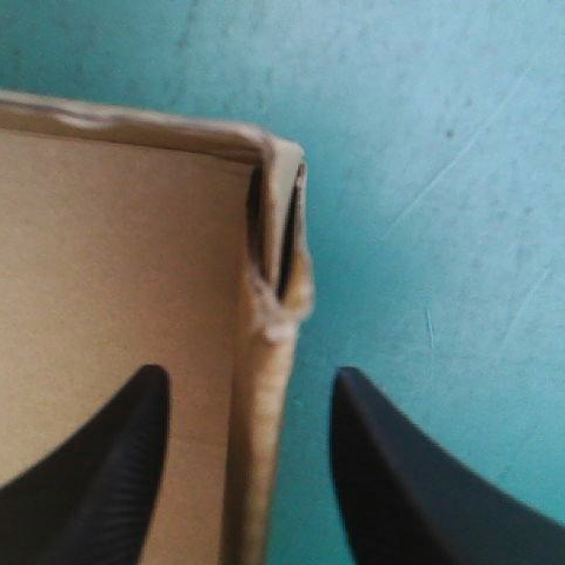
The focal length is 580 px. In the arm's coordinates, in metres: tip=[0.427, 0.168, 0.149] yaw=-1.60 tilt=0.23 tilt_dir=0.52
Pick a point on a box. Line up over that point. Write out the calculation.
Box: at (61, 244)
Where the gripper would land: (269, 326)
Offset right in the image ≈ -0.065 m
Offset up in the image ≈ 0.024 m
Image right, in the arm's axes = (cos(yaw), sin(yaw)) = (cos(-1.60), sin(-1.60)) = (-0.029, -1.000)
Image up, in the arm's axes = (-sin(yaw), cos(yaw)) = (1.000, -0.029)
Move = offset right × image right + offset up × image up = -0.065 × (-0.029, -1.000) + 0.024 × (1.000, -0.029) = (0.026, 0.064) m
Target = tip + move = (0.427, 0.168) + (0.026, 0.064) = (0.453, 0.232) m
Length of the move = √(0.026² + 0.064²) = 0.069 m
Lined up before moving (within 0.02 m)? 0.069 ≥ 0.02, so no
